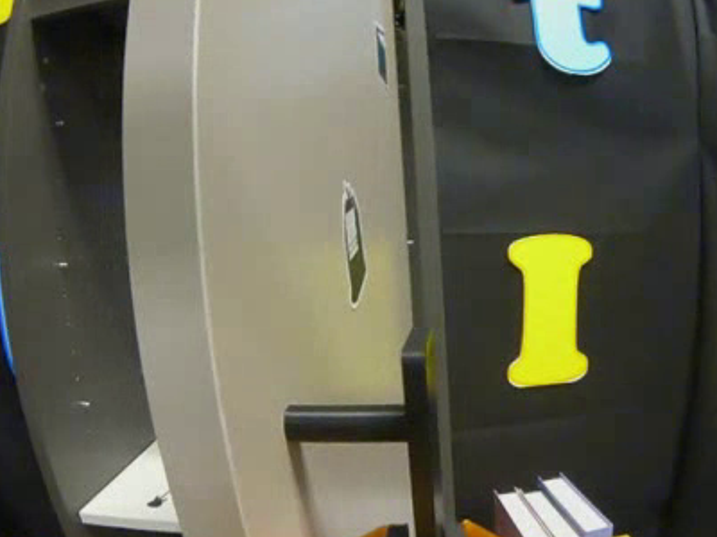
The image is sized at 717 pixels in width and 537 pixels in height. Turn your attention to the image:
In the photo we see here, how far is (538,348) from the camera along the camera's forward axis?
0.955m

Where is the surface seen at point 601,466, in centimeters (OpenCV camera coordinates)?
(44.1, 42.3, 96.3)

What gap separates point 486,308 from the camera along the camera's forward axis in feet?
3.127

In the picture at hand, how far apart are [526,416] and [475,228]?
0.386 metres

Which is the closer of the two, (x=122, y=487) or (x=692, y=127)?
(x=122, y=487)

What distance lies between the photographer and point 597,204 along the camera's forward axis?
0.933 metres

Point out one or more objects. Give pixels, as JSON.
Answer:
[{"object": "cabinet door", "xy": [244, 203]}]

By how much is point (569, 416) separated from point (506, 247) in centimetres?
36.3

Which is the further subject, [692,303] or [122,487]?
[692,303]

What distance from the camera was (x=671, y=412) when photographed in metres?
0.954

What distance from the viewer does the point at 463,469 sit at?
97.9 cm

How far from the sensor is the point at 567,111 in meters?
0.926

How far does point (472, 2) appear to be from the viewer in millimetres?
913

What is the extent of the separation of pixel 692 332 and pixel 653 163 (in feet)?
1.188

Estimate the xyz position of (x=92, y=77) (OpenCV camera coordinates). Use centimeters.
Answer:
(-29.5, -23.6, 56.4)

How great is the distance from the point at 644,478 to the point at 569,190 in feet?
2.124

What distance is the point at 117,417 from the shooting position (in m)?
0.597
